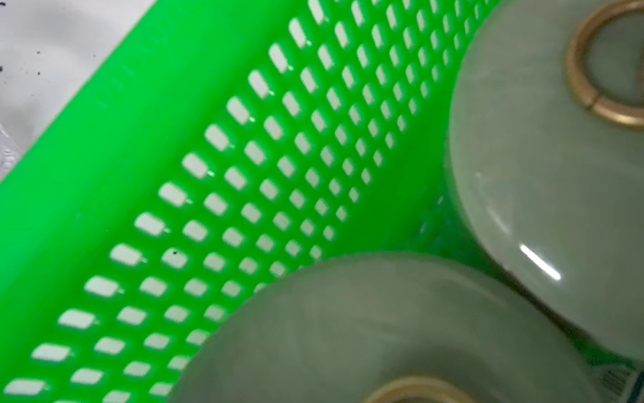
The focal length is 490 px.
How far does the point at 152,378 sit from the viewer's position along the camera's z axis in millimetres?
127

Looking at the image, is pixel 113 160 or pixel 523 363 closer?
pixel 523 363

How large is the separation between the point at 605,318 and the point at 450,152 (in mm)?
38

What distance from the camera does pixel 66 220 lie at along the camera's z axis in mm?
93

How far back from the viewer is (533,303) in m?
0.08

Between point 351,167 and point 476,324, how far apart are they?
85mm

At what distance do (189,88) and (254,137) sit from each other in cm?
2.2

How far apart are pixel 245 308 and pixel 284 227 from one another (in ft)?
0.18

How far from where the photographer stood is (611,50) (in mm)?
78

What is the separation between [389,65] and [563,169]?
0.251 ft

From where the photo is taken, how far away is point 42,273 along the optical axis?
0.09 metres

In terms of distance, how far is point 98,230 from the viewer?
9.7 centimetres

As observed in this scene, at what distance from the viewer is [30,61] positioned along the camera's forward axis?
0.24m

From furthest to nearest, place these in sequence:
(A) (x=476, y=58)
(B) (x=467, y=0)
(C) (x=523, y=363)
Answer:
1. (B) (x=467, y=0)
2. (A) (x=476, y=58)
3. (C) (x=523, y=363)

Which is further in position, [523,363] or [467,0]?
[467,0]

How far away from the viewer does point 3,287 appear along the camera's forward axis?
91mm

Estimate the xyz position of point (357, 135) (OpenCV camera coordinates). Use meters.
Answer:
(0.011, -0.019, 0.147)

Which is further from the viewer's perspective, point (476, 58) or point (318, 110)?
point (318, 110)

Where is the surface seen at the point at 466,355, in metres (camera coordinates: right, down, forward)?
(0.022, 0.022, 0.072)

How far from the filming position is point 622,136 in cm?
7.5

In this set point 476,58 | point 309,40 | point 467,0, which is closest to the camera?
point 476,58

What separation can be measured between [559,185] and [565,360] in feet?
0.09

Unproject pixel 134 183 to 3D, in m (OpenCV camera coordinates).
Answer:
(-0.035, -0.003, 0.098)
